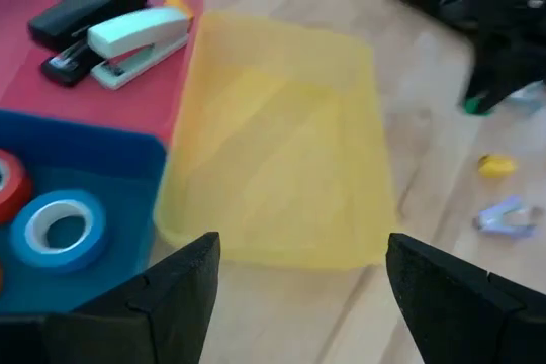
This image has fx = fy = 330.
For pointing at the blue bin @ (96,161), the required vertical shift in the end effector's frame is down.
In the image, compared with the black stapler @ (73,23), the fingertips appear lower.
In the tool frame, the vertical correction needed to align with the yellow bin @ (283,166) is 0.04 metres down.
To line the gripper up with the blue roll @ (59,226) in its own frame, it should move 0.18 metres to the left and 0.07 metres down.
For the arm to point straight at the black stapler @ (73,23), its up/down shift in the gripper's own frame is 0.09 metres up.
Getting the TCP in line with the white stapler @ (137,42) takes 0.15 metres to the left and 0.08 metres up.
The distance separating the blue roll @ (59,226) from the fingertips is 0.24 metres.
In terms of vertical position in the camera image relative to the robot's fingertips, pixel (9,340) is further down.
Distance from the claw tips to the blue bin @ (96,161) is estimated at 0.24 metres.
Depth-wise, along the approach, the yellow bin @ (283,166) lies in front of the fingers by 0.24 metres.
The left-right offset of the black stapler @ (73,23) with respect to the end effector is 0.20 metres to the left.
